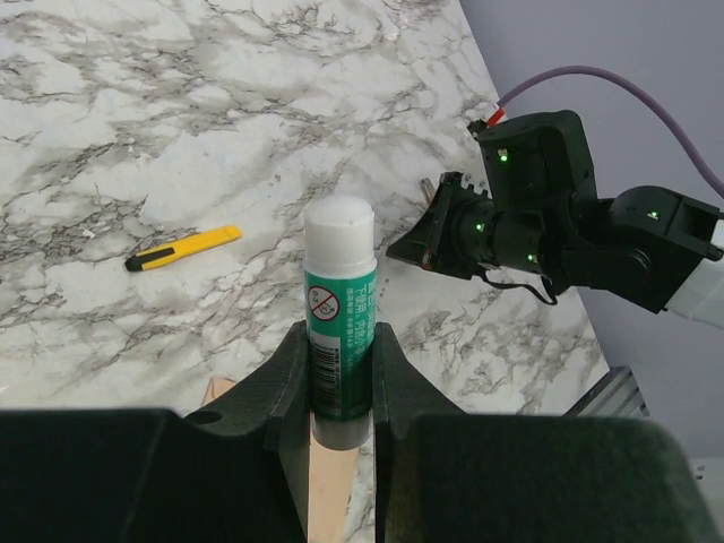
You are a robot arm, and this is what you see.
Q1. How far is the spot at (565, 269) from where the picture was taken?
A: 33.1 centimetres B: 21.6 centimetres
A1. A

Q2. From where this photo was taken, how far away is the spot at (158, 140)?
A: 40.7 centimetres B: 127.2 centimetres C: 224.8 centimetres D: 72.0 centimetres
A2. A

Q3. How much distance separates the camera from the spot at (510, 240)?
A: 36.8 centimetres B: 62.8 centimetres C: 21.6 centimetres D: 107.3 centimetres
A3. A

Q4. Which is farther out, the spot at (617, 123) or the spot at (127, 120)?
A: the spot at (127, 120) B: the spot at (617, 123)
A4. B

Q5. quick check: the spot at (131, 345) or the spot at (421, 406) closer to cam?
A: the spot at (421, 406) B: the spot at (131, 345)
A5. A

Q6. distance from the spot at (131, 345) to the spot at (127, 120)?
A: 20.2 centimetres B: 12.5 centimetres
A6. A

Q7. What's the length of the vector from the spot at (565, 269) to the spot at (510, 240)?
A: 3.2 centimetres B: 1.9 centimetres C: 5.3 centimetres D: 1.1 centimetres
A7. C

